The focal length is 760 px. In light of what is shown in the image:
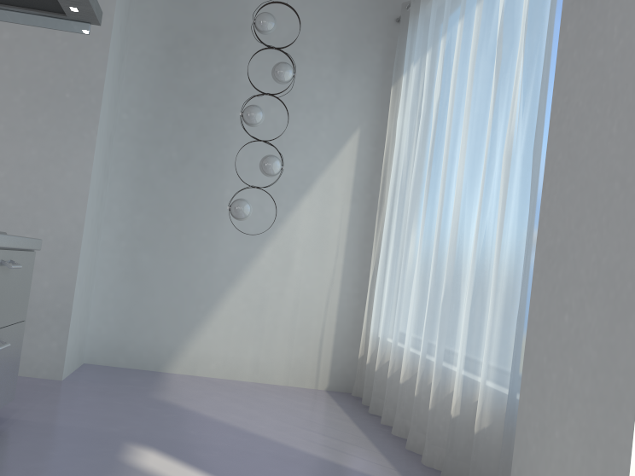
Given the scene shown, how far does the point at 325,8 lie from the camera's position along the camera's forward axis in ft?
20.3

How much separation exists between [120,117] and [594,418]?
4594mm

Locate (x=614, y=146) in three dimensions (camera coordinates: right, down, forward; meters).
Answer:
(0.92, -0.28, 2.36)

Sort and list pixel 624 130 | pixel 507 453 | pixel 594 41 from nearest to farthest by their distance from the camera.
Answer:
pixel 624 130, pixel 594 41, pixel 507 453

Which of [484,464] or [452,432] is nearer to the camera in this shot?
[484,464]

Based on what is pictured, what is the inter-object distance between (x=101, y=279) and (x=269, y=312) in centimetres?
134

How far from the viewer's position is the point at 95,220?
5440mm

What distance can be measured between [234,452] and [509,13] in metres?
2.49

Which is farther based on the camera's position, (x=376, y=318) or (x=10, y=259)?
(x=376, y=318)

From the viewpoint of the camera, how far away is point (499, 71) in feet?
11.8

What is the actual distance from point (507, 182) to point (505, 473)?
3.98 ft

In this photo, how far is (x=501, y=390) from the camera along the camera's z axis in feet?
10.5

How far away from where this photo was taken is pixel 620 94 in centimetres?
236

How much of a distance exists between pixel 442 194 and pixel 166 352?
2.76 metres

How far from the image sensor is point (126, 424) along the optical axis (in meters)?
3.97

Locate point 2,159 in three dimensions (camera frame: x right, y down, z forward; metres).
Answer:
(-2.09, -0.52, 4.96)

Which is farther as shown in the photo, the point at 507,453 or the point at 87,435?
the point at 87,435

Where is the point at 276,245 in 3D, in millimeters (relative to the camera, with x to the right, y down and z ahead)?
(-326, 58, 6061)

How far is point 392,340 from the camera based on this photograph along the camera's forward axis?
201 inches

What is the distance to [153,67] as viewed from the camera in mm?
5964

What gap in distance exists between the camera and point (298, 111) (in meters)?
6.12

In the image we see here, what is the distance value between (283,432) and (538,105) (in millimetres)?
2260

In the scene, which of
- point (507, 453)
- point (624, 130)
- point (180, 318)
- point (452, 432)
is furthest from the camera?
point (180, 318)
